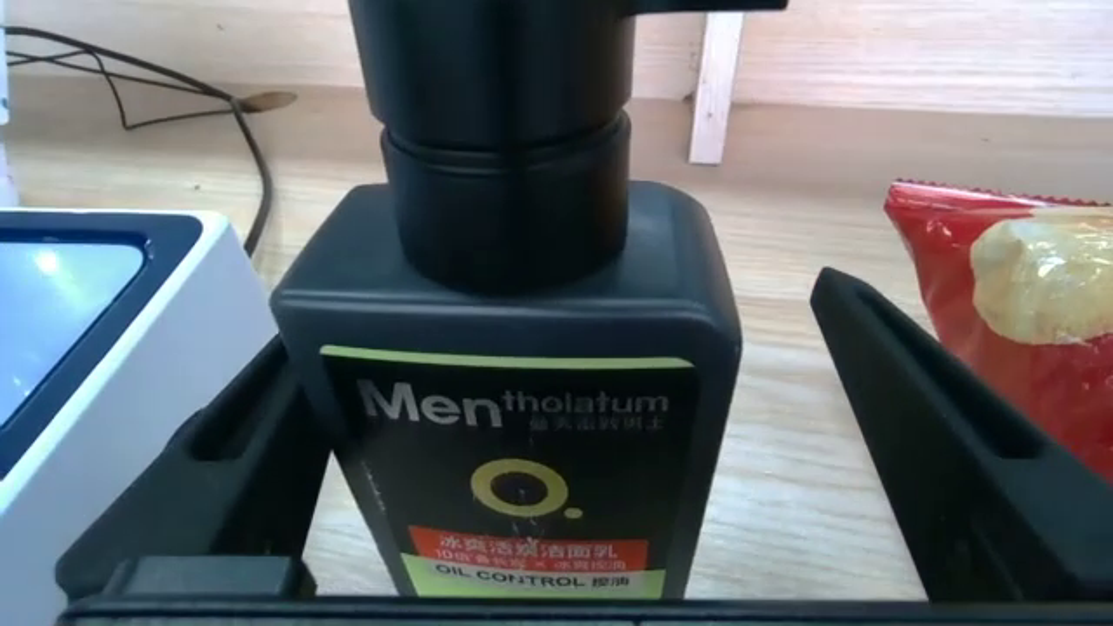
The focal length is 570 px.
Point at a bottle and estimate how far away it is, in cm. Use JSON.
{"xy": [505, 298], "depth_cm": 6.8}
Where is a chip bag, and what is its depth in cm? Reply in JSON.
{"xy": [1011, 253], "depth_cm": 13.8}
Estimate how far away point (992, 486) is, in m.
0.07
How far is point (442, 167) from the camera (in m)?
0.06
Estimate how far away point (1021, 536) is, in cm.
6.5
